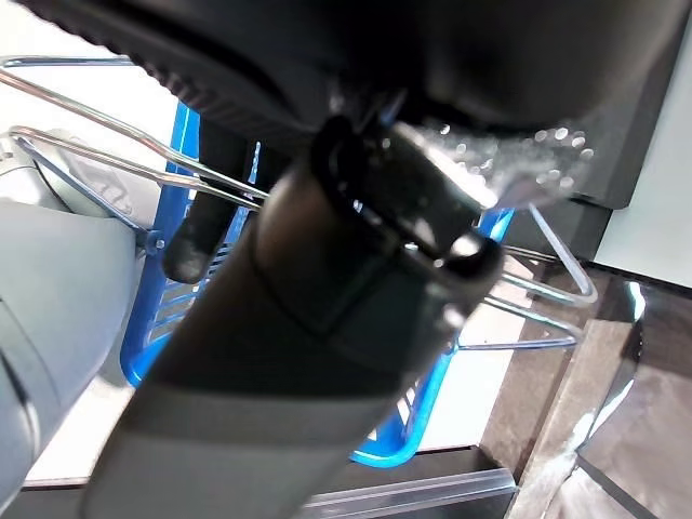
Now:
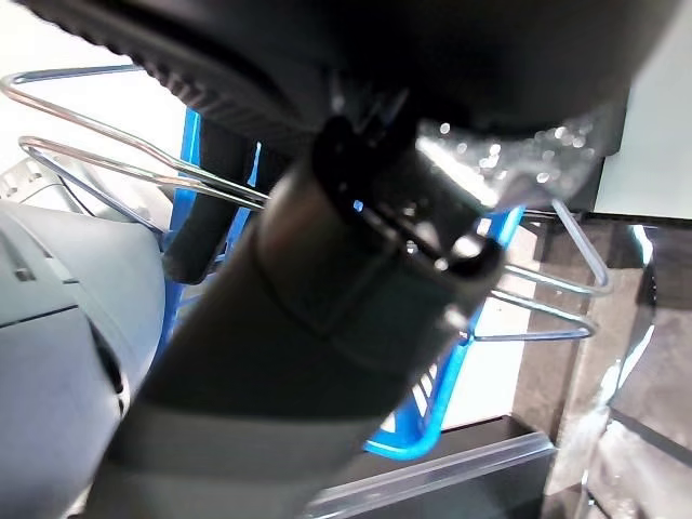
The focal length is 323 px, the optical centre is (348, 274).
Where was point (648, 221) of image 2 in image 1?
[645, 281]
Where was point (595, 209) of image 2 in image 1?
[595, 259]
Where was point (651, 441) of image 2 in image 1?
[612, 494]
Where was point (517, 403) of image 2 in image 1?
[487, 436]
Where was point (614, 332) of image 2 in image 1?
[594, 382]
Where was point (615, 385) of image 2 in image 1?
[586, 433]
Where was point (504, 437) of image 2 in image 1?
[469, 469]
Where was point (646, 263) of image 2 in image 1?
[636, 318]
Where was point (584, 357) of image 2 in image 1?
[560, 402]
